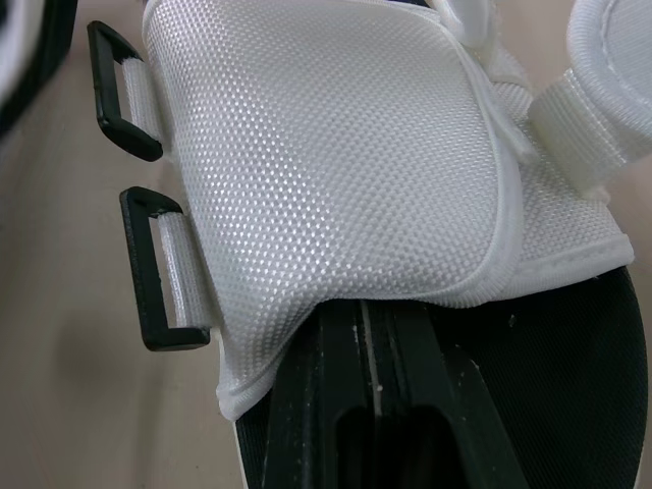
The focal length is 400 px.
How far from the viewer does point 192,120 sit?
8.7 cm

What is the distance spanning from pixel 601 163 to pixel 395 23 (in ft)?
0.19

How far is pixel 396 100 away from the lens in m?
0.09

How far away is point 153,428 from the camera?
0.327 ft

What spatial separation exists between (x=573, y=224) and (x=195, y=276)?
0.09m

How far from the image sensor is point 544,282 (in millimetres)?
88

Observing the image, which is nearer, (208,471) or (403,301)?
(403,301)

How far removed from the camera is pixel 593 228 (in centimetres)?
9.3

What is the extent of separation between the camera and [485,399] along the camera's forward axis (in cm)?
6.0

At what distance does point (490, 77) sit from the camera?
105 mm

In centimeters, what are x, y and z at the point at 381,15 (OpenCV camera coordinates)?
(1.4, -5.7, 9.9)

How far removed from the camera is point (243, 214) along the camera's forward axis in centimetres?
7.5

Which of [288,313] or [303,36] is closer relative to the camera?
[288,313]

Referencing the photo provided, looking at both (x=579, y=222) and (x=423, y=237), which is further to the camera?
(x=579, y=222)

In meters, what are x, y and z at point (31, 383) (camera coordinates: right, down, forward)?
(-0.079, 0.038, 0.109)

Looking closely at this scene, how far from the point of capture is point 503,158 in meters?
0.09

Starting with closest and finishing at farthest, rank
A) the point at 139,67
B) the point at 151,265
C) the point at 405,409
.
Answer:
1. the point at 405,409
2. the point at 151,265
3. the point at 139,67

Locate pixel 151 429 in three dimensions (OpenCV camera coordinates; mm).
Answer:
(-43, 46, 100)

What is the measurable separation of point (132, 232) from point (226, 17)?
0.172ft

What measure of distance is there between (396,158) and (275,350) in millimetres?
42

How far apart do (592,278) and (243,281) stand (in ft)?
0.28

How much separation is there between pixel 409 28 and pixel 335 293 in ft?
0.24

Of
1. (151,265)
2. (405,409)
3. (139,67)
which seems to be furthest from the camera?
(139,67)
